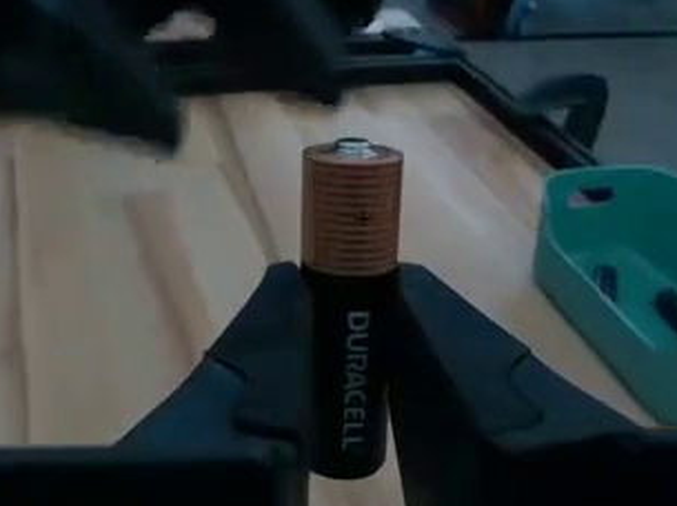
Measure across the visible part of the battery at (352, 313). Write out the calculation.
Actual size ≈ 4.6 cm
Edges: (352, 138), (352, 478)
Size in pixels = 478 - 138 = 340 px
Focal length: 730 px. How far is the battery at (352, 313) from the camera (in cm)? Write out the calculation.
Distance from the camera = focal length * actual size / size in pixels = 730 * 4.6 / 340 = 9.9 cm
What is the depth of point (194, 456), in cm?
3.7
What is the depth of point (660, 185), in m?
0.43
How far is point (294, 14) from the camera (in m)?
0.16
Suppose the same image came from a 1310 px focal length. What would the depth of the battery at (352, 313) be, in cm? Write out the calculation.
Distance from the camera = focal length * actual size / size in pixels = 1310 * 4.6 / 340 = 17.7 cm
